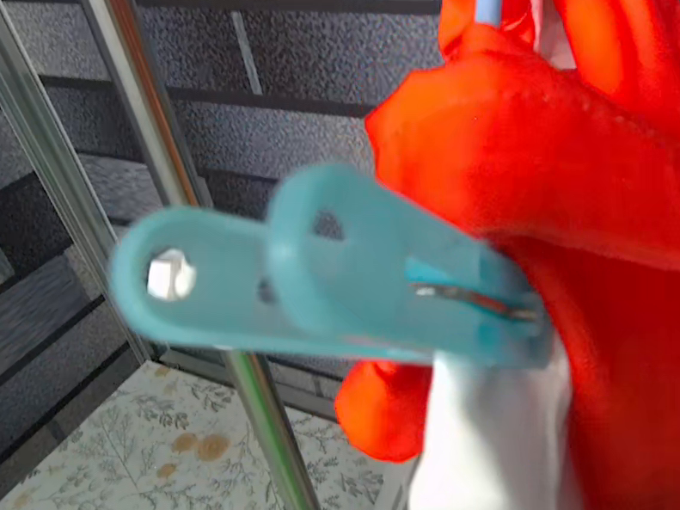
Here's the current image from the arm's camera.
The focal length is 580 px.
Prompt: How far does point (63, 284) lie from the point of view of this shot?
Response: Roughly 0.85m.

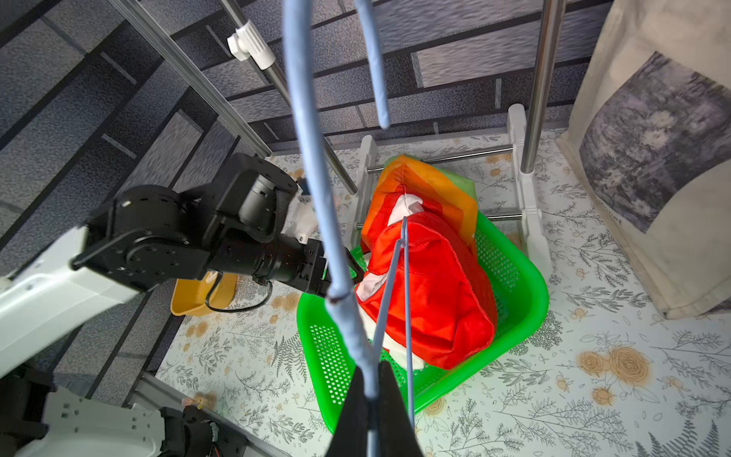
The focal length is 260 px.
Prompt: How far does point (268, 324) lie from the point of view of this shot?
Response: Roughly 0.61m.

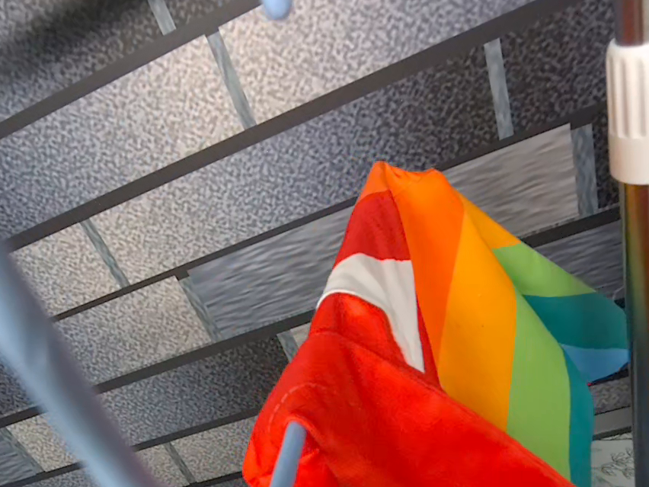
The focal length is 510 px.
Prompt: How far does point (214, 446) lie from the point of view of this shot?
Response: Roughly 0.58m.

